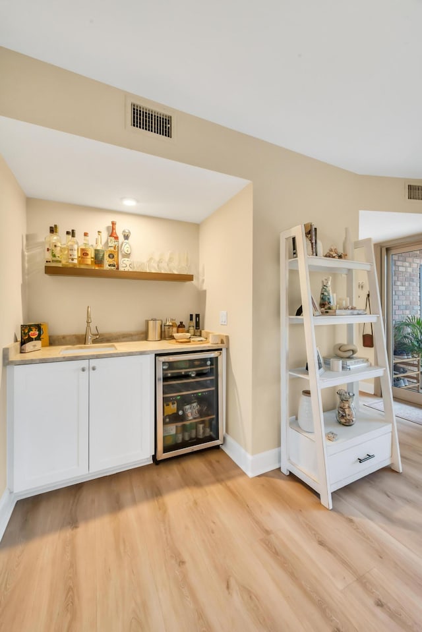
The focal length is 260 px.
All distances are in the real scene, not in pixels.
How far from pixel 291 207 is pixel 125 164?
127 centimetres

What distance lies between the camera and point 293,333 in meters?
2.08

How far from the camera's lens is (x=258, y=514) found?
5.17 ft

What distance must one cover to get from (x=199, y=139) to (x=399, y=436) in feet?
10.3

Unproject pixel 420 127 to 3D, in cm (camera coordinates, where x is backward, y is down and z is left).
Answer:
(-187, -135, -150)

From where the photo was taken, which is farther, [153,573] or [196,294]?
[196,294]

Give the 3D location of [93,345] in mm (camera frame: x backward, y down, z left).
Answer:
(-2285, 260, 1032)

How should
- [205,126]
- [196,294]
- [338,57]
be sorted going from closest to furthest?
[338,57]
[205,126]
[196,294]

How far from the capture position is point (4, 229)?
1.62 metres

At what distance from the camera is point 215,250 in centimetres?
250

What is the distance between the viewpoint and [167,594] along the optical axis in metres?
1.14

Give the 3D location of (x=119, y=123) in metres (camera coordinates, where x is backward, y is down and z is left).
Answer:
(-1.56, -1.15, 0.55)

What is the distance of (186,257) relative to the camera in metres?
2.65

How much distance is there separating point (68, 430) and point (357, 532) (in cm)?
186

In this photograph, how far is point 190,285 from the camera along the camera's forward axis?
9.29 ft

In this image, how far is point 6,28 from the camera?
1208 mm

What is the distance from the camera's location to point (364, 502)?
5.48 feet

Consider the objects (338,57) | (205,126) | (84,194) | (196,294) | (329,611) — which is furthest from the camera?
(196,294)

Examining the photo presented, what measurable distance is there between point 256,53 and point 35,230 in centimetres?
200

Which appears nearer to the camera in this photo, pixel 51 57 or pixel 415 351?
pixel 51 57

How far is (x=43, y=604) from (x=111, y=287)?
2041mm

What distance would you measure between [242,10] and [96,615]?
2617 mm

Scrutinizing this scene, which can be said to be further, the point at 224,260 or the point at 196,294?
the point at 196,294
